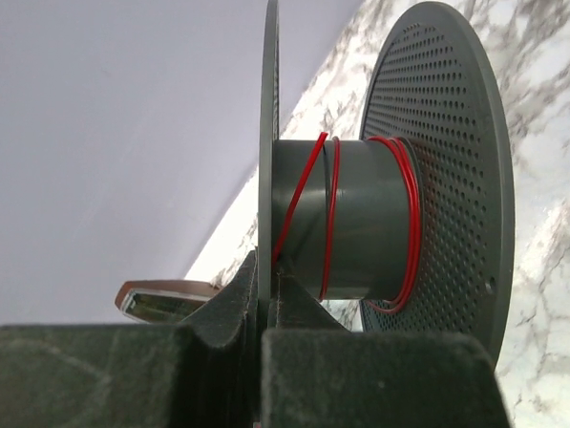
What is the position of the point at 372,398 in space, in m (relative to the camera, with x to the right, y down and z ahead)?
(0.007, 0.015, 0.030)

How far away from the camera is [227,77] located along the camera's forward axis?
2.082ft

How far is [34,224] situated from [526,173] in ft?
2.236

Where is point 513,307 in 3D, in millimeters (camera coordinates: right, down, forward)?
(273, 111, 442)

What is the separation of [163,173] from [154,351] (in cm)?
64.0

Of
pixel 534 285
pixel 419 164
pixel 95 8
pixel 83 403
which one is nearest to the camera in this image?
pixel 83 403

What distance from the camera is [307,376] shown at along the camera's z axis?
0.103 feet

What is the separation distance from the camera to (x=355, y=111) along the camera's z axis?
664 mm

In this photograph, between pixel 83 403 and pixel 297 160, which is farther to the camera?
pixel 297 160

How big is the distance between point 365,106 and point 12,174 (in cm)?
48.2

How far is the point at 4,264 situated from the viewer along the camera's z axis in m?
0.531

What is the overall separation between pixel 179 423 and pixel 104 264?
0.674 metres

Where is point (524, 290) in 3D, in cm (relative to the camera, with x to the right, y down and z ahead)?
(28.6, 9.2, 44.1)

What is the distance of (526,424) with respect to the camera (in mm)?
400

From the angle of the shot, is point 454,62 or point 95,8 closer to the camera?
point 454,62

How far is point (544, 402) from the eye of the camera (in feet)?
1.305

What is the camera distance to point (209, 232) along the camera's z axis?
2.486ft

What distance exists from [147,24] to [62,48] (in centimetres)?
11.6

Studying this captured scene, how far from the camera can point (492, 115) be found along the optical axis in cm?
11.1

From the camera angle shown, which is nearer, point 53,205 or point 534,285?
point 534,285

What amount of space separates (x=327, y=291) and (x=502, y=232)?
8.5 cm

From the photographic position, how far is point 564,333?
407mm

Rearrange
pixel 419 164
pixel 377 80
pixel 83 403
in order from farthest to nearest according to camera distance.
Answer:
pixel 377 80 → pixel 419 164 → pixel 83 403
